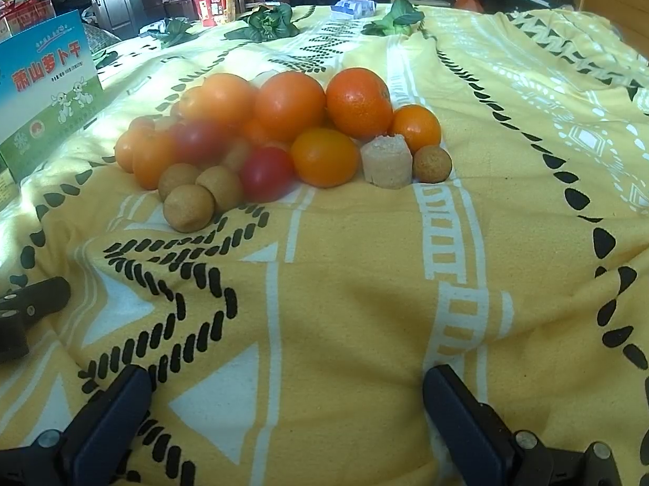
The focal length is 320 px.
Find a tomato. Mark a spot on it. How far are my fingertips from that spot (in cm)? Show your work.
Where the fingertips would meet: at (283, 372), depth ≈ 12.9 cm
Tomato: at (266, 173), depth ≈ 15.8 cm
Ahead = object depth - fingertip depth = 15.8 - 12.9 = 2.9 cm
Right of the fingertips ≈ -0.8 cm
Down from the fingertips ≈ -9.2 cm
Straight-line distance = √(ahead² + right² + down²) = √(2.9² + (-0.8)² + (-9.2)²) = 9.7 cm
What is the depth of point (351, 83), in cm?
15.3
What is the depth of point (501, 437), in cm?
6.2
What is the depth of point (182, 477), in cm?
7.8
